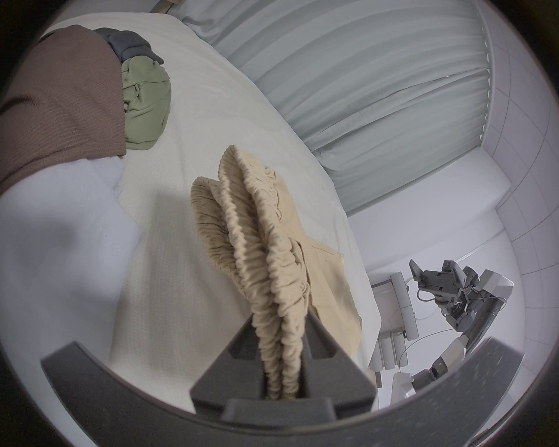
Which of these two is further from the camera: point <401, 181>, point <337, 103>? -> Point <401, 181>.
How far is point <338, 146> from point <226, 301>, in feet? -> 4.8 feet.
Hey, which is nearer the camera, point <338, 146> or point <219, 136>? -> Point <219, 136>.
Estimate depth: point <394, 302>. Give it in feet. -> 6.1 feet.
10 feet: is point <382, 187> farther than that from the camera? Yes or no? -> No.
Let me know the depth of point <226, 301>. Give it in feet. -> 0.4 feet.
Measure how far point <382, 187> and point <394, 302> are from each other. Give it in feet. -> 5.9 feet.
